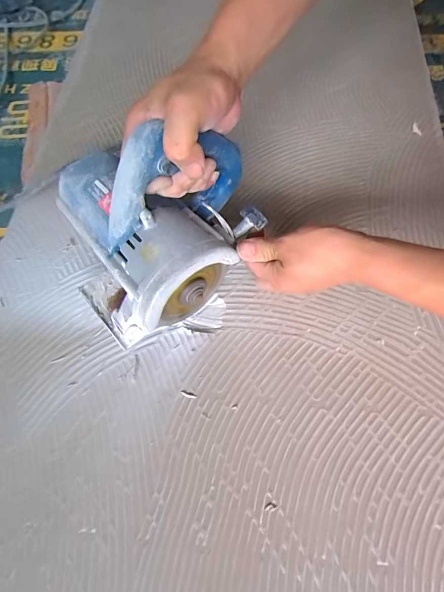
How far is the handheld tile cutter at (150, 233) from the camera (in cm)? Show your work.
Opposite edges: (92, 307), (267, 221)
Physical span parallel to the image plane ≈ 18.9 cm
Apparent span = √((267 − 92)² + (307 − 221)²) = 195 px
Focal length ≈ 330 px
Distance = focal length × physical span ÷ apparent span = 330 × 18.9 ÷ 195 = 32.0 cm
